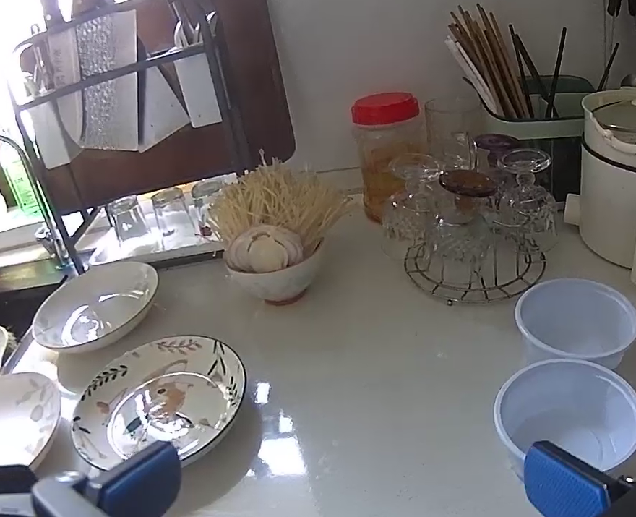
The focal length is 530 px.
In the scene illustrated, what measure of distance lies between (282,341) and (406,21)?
18.63 inches

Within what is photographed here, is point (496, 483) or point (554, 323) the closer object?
point (496, 483)

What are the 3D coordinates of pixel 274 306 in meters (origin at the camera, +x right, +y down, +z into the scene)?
(-0.051, 0.056, 0.628)

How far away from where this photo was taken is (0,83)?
35.99 inches

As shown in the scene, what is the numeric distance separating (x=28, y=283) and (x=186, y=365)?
464mm

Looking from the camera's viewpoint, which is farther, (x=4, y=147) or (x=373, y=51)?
(x=4, y=147)

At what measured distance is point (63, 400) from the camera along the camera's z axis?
21.47 inches

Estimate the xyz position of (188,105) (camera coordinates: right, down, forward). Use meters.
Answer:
(-0.164, -0.194, 0.645)

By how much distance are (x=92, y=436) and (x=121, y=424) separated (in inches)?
1.30

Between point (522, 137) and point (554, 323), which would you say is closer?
point (554, 323)

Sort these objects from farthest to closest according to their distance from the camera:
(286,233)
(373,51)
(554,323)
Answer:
(373,51) > (286,233) > (554,323)

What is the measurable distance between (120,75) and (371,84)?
0.352 meters

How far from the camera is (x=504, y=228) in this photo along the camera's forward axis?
1.774 ft

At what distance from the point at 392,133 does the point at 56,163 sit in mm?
466

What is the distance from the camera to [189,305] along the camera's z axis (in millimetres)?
662

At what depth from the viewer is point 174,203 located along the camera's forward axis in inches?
30.51

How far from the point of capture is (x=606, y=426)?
1.234 ft

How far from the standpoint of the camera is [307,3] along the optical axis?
27.51 inches

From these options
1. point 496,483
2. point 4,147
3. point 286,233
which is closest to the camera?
point 496,483

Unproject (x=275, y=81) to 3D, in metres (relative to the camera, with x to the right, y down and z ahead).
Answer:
(-0.060, -0.247, 0.715)

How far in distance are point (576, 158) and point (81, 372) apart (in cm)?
69.1

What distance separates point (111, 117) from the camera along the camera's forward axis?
0.652 meters

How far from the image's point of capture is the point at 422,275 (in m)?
0.620
